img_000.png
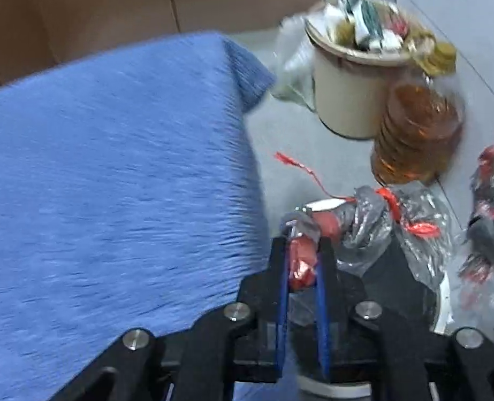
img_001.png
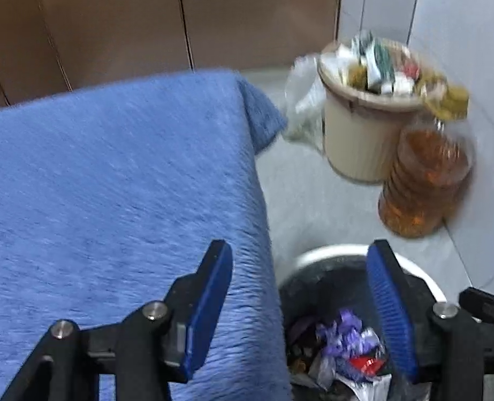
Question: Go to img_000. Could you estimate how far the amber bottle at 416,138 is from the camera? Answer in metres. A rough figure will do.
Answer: 0.54 m

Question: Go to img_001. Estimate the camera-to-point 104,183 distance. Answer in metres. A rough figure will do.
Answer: 0.23 m

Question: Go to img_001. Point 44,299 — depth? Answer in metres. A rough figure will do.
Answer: 0.17 m

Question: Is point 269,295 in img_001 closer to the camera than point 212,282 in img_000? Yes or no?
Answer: no

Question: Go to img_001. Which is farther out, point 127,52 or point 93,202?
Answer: point 127,52

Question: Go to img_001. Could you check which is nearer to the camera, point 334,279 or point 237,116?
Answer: point 237,116

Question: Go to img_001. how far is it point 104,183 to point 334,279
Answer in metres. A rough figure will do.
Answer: 0.32 m

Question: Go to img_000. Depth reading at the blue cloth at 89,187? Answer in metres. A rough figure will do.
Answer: 0.21 m

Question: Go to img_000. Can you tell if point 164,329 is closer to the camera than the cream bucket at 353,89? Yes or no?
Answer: yes

